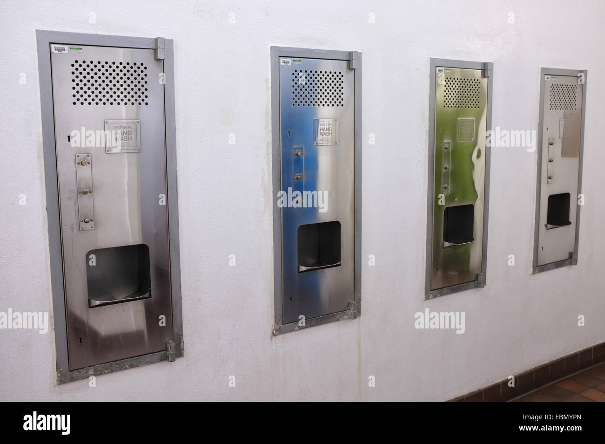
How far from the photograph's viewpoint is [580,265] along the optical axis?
13.2ft

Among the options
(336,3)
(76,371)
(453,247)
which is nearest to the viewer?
(76,371)

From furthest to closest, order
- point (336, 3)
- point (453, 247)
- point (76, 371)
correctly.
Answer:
point (453, 247) > point (336, 3) > point (76, 371)

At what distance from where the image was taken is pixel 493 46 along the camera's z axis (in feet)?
10.8

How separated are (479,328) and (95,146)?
2472 mm

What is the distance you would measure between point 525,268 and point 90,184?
2734mm

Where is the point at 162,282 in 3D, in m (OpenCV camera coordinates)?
(-0.58, 0.25, 2.39)

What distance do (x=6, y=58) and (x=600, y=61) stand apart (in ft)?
11.8

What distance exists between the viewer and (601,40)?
387 centimetres

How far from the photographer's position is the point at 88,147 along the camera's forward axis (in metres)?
2.15

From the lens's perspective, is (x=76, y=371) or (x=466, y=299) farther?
(x=466, y=299)

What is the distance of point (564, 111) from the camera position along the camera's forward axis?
3691 millimetres

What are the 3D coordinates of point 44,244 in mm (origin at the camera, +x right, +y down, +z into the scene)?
(-961, 85, 2143)

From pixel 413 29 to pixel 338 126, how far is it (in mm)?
707

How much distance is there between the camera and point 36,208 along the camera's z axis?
211 centimetres

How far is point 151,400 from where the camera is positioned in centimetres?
244

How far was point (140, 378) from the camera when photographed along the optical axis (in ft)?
7.86

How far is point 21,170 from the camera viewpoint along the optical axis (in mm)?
2064

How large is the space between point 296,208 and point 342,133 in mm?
427

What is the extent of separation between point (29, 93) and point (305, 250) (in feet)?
4.66

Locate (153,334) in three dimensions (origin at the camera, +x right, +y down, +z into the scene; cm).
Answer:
(-62, 47, 240)

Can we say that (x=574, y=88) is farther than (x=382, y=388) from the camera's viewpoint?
Yes

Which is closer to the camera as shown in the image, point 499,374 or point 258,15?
point 258,15
